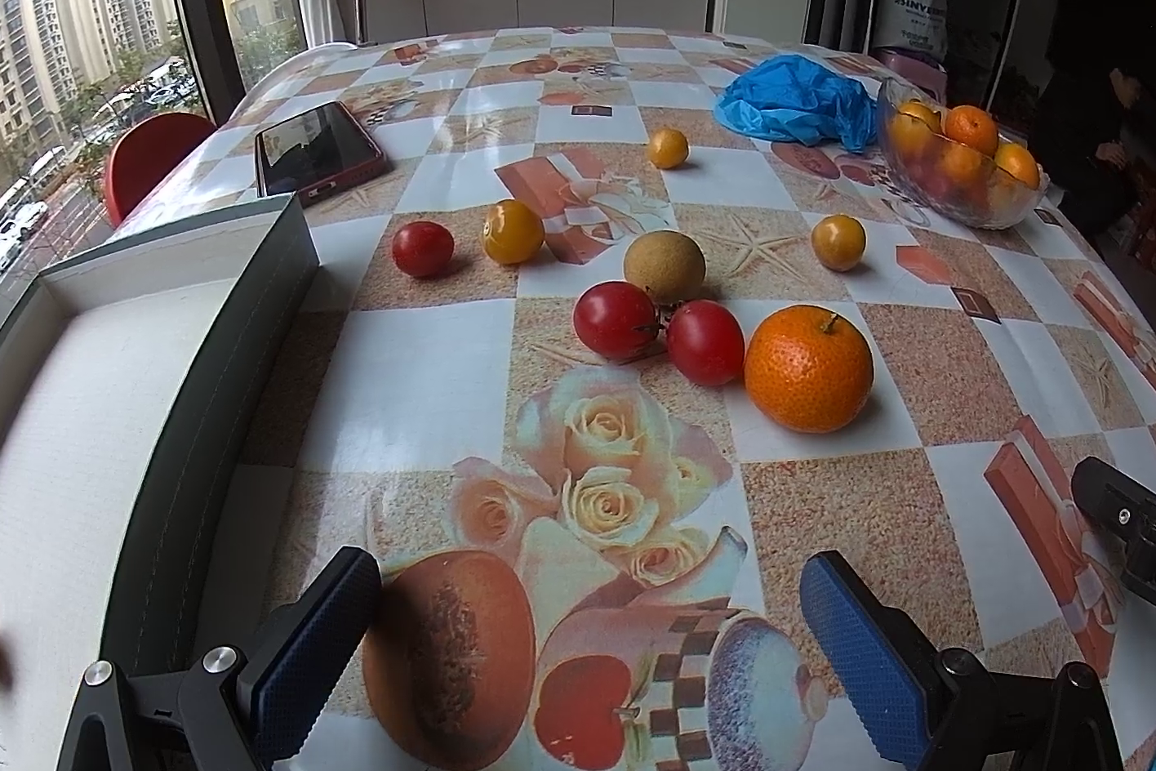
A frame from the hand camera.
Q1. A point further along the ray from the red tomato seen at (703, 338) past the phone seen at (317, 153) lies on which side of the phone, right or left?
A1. left

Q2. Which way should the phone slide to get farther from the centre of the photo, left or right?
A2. left

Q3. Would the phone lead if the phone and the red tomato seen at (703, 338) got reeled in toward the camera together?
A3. no

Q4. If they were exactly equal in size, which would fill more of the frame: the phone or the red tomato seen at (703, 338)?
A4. the red tomato

